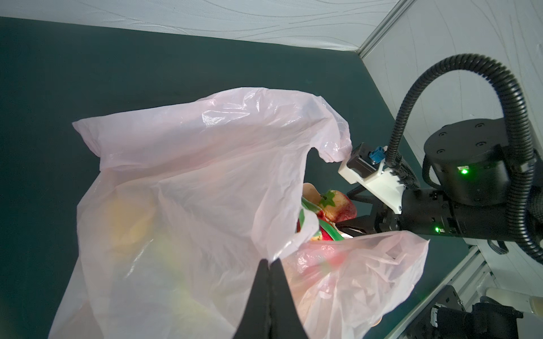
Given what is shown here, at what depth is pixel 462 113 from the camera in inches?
21.18

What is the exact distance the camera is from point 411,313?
416mm

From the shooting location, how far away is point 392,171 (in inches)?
9.18

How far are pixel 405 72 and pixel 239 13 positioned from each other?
1.859 feet

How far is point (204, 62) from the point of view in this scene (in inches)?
17.37

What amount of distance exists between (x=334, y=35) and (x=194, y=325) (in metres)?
0.763

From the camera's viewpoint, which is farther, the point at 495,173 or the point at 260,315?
the point at 495,173

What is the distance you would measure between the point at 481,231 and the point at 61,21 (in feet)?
2.326

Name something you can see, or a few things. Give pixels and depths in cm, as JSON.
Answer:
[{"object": "cream-and-red strawberry", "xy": [337, 205], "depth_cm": 32.4}]

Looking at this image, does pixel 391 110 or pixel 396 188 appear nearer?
pixel 396 188

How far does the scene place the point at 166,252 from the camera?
25.9 centimetres

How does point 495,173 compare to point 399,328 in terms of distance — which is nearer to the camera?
point 495,173

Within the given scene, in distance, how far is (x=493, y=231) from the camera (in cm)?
18.7

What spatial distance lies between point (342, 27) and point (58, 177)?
2.512 feet

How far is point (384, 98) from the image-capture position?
0.711 metres

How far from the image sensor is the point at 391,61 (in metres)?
0.671

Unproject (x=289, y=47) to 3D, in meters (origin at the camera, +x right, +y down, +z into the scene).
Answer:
(0.060, -0.334, 0.578)

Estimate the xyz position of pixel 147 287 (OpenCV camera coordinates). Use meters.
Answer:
(-0.155, 0.147, 0.240)
